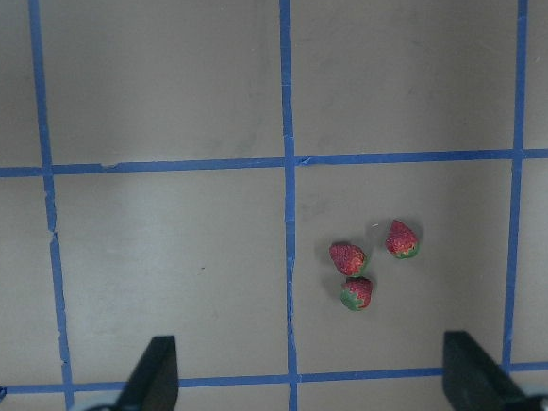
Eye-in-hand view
Is the strawberry at pixel column 401, row 241 left or right of the robot hand? Reply in plain English.
Should be right.

Given the gripper's current pointing direction, how far ahead of the fingertips is the strawberry at pixel column 401, row 241, in millimeters? Reply in plain English.
Roughly 274 mm ahead of the tips.

